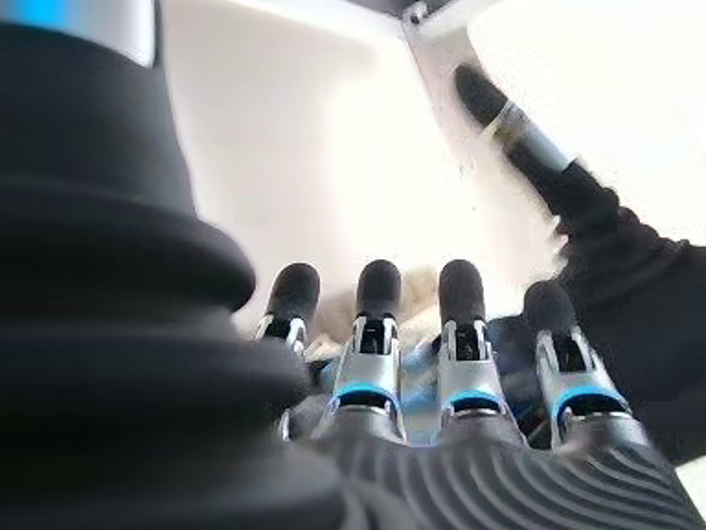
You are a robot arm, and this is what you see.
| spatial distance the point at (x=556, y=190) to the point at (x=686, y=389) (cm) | 7 |
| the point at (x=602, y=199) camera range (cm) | 18 |
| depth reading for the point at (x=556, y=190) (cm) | 18 |
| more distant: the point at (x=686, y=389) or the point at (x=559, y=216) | point at (x=559, y=216) |
